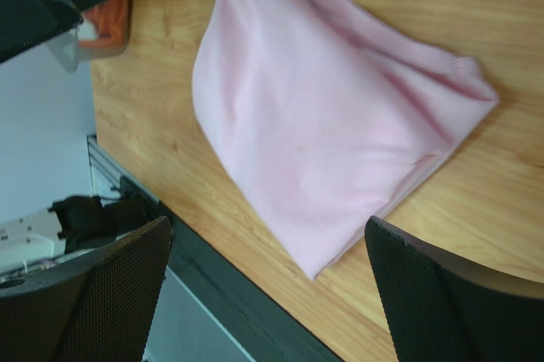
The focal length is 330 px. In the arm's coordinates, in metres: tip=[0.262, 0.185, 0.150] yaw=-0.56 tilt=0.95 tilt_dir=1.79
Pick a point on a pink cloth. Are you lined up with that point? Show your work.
Pink cloth: pixel (339, 106)
Spot straight below the gripper: (383, 174)
Offset right in the picture ≈ -0.038 m
Offset up in the picture ≈ 0.045 m
Picture right, in the arm's axes = (cos(yaw), sin(yaw)) = (cos(-0.56), sin(-0.56)) = (0.847, -0.531)
Picture up, in the arm's axes = (-sin(yaw), cos(yaw)) = (0.531, 0.847)
Move = offset right · picture right + offset up · picture up = -0.038 · (0.847, -0.531) + 0.045 · (0.531, 0.847) = (-0.008, 0.058) m
New position = tip + move = (0.262, 0.185) + (-0.008, 0.058) = (0.254, 0.243) m
Distance to move = √((-0.008)² + 0.058²) = 0.059 m
Lined up (within 0.02 m)? 0.059 ≥ 0.02, so no
